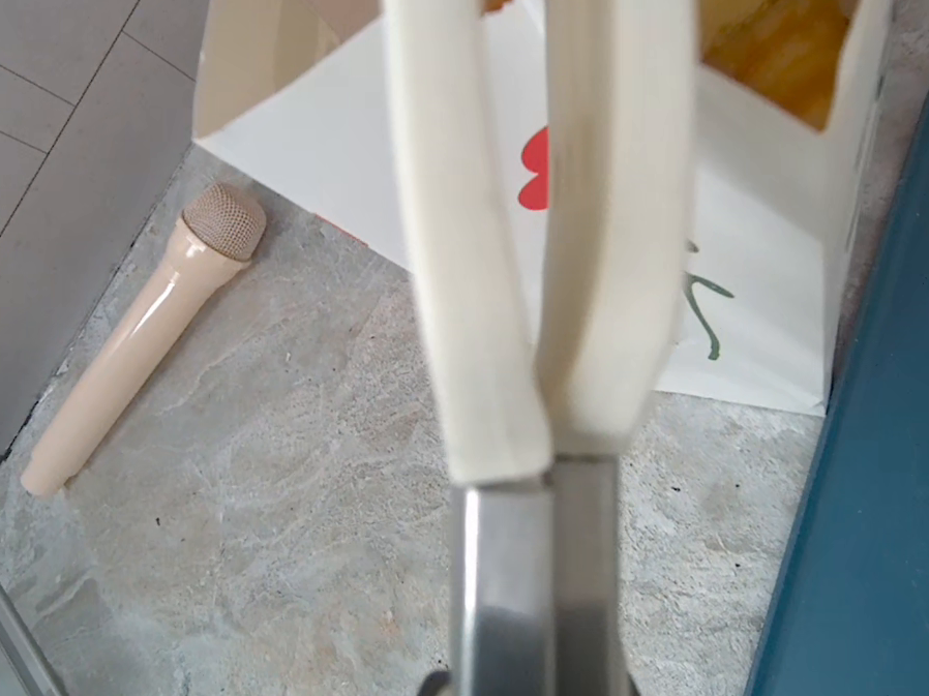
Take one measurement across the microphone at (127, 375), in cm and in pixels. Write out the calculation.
Real size: about 23.2 cm
Edge pixels: (53, 493), (243, 193)
Apparent size = sqrt((243 - 53)^2 + (493 - 193)^2) = 355 px
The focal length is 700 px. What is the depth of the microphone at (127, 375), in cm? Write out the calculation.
Distance from the camera = focal length * real size / apparent size = 700 * 23.2 / 355 = 45.7 cm
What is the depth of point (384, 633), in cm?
37.0
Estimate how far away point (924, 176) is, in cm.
30.5
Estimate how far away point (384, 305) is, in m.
0.41
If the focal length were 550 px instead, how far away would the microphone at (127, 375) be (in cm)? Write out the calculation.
Distance from the camera = focal length * real size / apparent size = 550 * 23.2 / 355 = 35.9 cm
